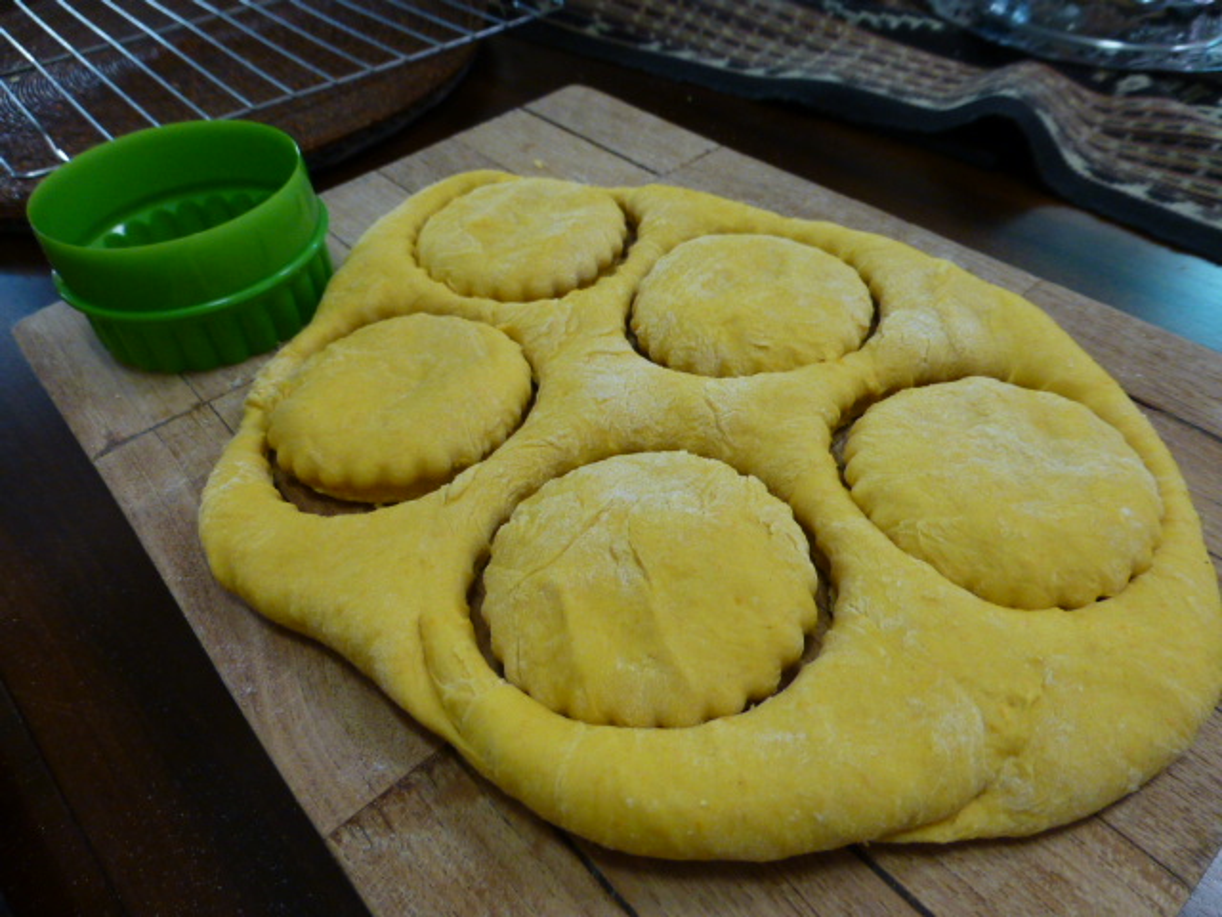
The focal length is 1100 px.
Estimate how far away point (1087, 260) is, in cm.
36.8
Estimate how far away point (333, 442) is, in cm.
27.4
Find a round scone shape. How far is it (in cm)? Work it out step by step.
Pixel: (648, 591)
Edge pixels: (484, 606), (816, 579)
Size in pixels = √((816 - 484)² + (606 - 579)²) = 333 px
True size ≈ 7.1 cm
Distance from the camera = focal length · true size / size in pixels = 1100 · 7.1 / 333 = 23.5 cm
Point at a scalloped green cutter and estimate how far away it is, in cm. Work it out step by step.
Pixel: (188, 243)
Edge pixels: (35, 232), (329, 255)
Size in pixels = √((329 - 35)² + (255 - 232)²) = 295 px
True size ≈ 8.5 cm
Distance from the camera = focal length · true size / size in pixels = 1100 · 8.5 / 295 = 31.7 cm
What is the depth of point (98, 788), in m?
0.256
